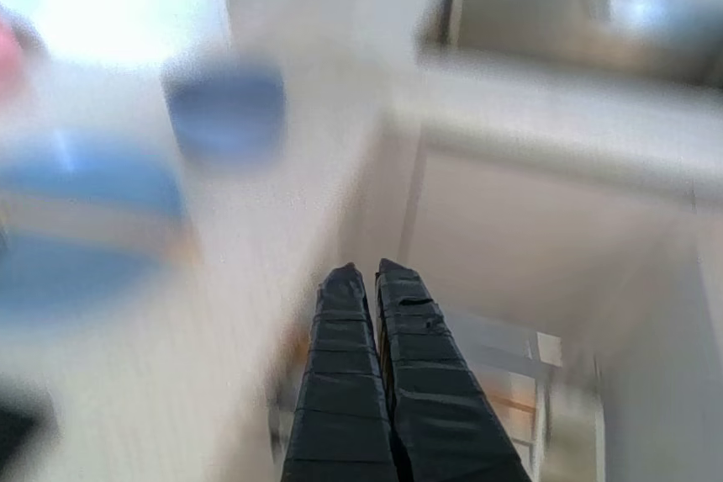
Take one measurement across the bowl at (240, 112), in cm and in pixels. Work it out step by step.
Physical size ≈ 10.3 cm
Edge pixels: (170, 112), (285, 112)
Size in the image = 285 - 170 = 115 px
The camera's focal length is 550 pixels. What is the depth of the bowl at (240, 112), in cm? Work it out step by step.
Distance = focal length * physical size / size in the image = 550 * 10.3 / 115 = 49.3 cm
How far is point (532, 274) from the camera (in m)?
0.744
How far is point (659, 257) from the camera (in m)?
0.649
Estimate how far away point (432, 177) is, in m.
0.678
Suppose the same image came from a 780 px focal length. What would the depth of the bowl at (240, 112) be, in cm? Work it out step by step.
Distance = focal length * physical size / size in the image = 780 * 10.3 / 115 = 69.9 cm
